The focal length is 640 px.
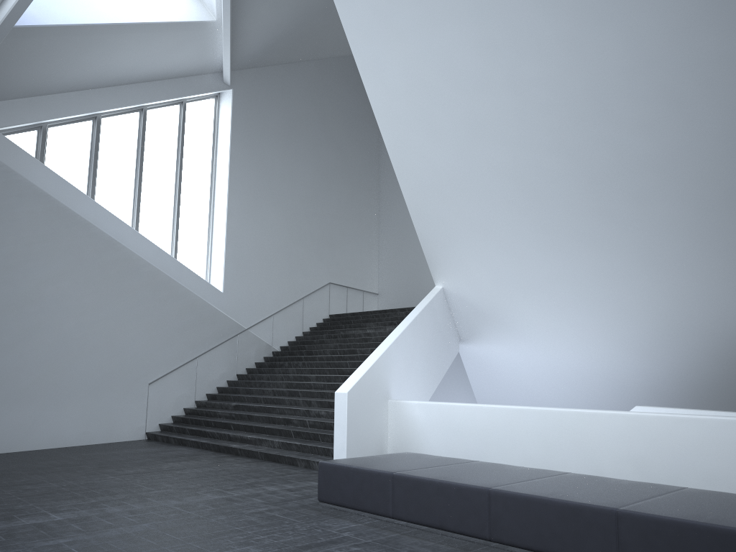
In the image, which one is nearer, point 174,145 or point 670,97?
point 670,97

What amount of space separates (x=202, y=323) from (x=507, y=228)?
844 centimetres

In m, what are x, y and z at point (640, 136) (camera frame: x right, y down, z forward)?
(3.85, -1.96, 8.99)

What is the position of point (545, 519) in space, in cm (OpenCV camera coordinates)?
(142, 195, 511)

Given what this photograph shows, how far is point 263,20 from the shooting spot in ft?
54.9

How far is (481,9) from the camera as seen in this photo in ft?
29.8

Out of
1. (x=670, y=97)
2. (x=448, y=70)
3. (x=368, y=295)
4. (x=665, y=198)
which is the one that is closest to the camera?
(x=670, y=97)

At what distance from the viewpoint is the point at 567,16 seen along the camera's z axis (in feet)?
27.4

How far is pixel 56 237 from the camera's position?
13.2 meters

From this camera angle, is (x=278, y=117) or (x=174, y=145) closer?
(x=174, y=145)

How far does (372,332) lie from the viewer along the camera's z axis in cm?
1746

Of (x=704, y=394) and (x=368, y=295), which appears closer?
(x=704, y=394)

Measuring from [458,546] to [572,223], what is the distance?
6.93 metres

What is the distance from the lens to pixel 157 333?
1527 centimetres

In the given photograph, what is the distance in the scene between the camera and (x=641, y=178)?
950 centimetres

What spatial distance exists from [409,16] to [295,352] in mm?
10581

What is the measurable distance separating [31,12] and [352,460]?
31.8 ft

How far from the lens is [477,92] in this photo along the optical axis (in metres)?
10.3

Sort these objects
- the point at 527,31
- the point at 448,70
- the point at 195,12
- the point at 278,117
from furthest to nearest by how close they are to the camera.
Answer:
the point at 278,117 > the point at 195,12 > the point at 448,70 > the point at 527,31

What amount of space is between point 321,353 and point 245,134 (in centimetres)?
676

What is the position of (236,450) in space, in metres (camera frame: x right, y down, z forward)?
(-2.47, 3.28, 12.00)

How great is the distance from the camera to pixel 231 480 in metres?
9.21

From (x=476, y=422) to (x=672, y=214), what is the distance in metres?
4.40
